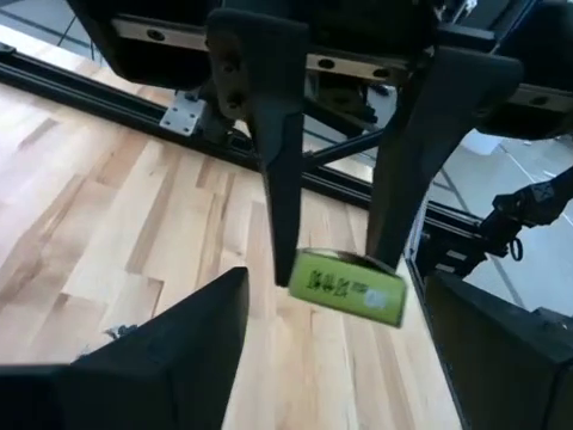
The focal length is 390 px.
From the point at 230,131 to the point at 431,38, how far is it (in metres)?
0.573

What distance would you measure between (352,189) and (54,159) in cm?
48.5

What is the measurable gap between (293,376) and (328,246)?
0.239m

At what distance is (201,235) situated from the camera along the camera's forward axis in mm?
502

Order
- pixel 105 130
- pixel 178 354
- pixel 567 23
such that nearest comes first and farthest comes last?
1. pixel 178 354
2. pixel 567 23
3. pixel 105 130

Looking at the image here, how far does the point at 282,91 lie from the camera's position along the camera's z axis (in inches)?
4.47

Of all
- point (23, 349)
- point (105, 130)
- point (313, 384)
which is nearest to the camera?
point (23, 349)

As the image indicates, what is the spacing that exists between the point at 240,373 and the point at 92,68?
600 millimetres

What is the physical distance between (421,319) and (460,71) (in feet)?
1.661

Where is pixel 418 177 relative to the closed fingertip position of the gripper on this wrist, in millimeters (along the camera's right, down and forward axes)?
(26, -32, 8)

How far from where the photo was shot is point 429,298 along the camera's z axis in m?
0.102

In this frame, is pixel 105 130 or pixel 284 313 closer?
pixel 284 313

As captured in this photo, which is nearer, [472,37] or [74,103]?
[472,37]

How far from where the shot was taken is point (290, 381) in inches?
15.51

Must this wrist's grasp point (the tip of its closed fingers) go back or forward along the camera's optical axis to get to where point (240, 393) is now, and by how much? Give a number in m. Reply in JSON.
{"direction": "forward", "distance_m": 0.255}

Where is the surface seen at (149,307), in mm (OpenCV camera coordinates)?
(-138, 94, 397)

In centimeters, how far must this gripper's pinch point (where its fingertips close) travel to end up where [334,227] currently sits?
53.8

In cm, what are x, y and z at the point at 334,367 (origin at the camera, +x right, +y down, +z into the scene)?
(5.5, 17.1, 43.0)

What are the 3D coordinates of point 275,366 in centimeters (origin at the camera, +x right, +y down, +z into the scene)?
(-1.1, 15.7, 40.0)

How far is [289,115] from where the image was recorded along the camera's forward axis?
115mm

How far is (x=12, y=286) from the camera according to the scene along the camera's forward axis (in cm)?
35.9

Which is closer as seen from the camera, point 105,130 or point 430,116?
point 430,116

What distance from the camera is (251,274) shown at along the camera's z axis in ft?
1.601

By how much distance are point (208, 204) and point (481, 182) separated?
11.489 feet

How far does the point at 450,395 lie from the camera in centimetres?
46.5

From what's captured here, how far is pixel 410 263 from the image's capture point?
65.5cm

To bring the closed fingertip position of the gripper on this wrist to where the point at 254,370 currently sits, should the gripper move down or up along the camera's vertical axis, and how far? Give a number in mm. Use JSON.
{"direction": "down", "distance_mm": 136}
